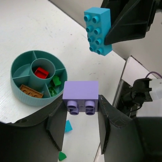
Pick the nearer of the point at [70, 79] and the orange brick at [31, 91]. Answer in a sentence.
Comparing the point at [70, 79] and the orange brick at [31, 91], the smaller distance from the camera belongs to the orange brick at [31, 91].
Pick the nearer of the point at [53, 8] and the red brick at [41, 72]. Answer in a sentence.
Comparing the point at [53, 8] and the red brick at [41, 72], the smaller distance from the camera belongs to the red brick at [41, 72].
Pick the nearer of the point at [98, 67] and the point at [137, 62]. Answer in a sentence.
Comparing the point at [98, 67] and the point at [137, 62], the smaller distance from the camera belongs to the point at [98, 67].
Pick the nearer of the point at [38, 105] and the point at [4, 37]. Answer in a sentence.
Comparing the point at [38, 105] and the point at [4, 37], the smaller distance from the camera belongs to the point at [38, 105].
What's the 3D distance the point at [4, 37] to the red brick at [41, 72]? Answer in a sentence.
In the real scene, the point at [4, 37] and the red brick at [41, 72] are separated by 22.3 cm, point to point.
From this vantage point, how far off is the point at [73, 132]? Answer in a sentence.
Looking through the camera, the point at [73, 132] is about 42.9 cm away.
What's the spatial distance between the orange brick at [31, 91] and the point at [137, 62]? Answer in a sentence.
Taking depth into account, the orange brick at [31, 91] and the point at [137, 62] are 61.9 cm apart.
